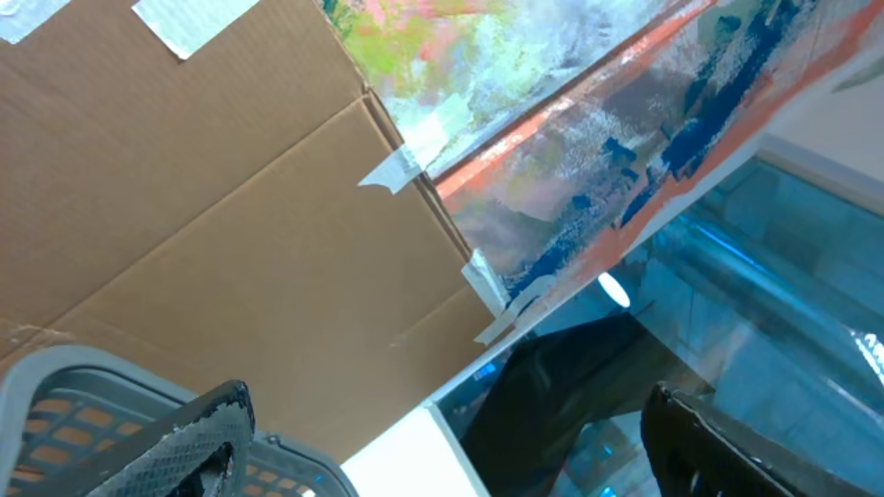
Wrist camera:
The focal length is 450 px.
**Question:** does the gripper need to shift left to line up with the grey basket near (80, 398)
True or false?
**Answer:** true

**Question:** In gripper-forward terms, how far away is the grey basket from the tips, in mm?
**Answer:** 197 millimeters

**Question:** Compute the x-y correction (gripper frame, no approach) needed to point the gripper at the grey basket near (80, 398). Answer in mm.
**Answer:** left 294 millimeters, down 194 millimeters

